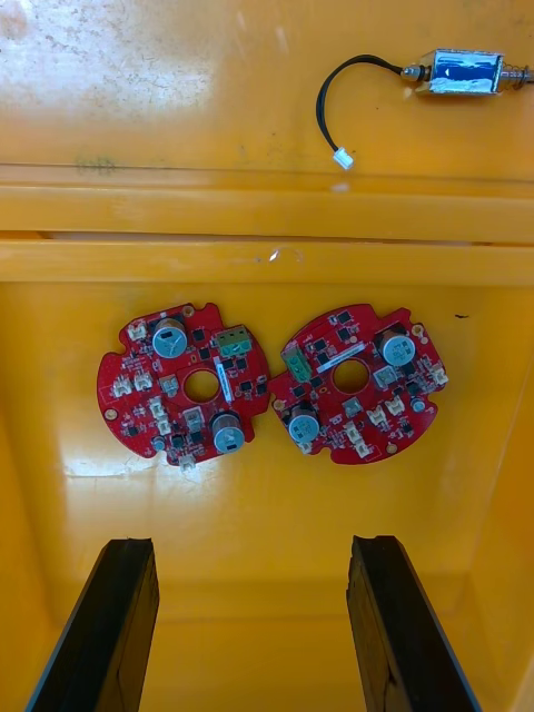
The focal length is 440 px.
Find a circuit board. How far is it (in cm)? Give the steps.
Position in the image: (401, 364)
Opposite edges: (283, 422), (434, 347)
Apparent size = sqrt((434 - 283)^2 + (422 - 347)^2) = 169 px
True size ≈ 9.1 cm
Distance from the camera = focal length * true size / apparent size = 440 * 9.1 / 169 = 23.7 cm
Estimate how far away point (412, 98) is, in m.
0.194
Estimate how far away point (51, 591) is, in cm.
30.4
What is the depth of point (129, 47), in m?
0.183
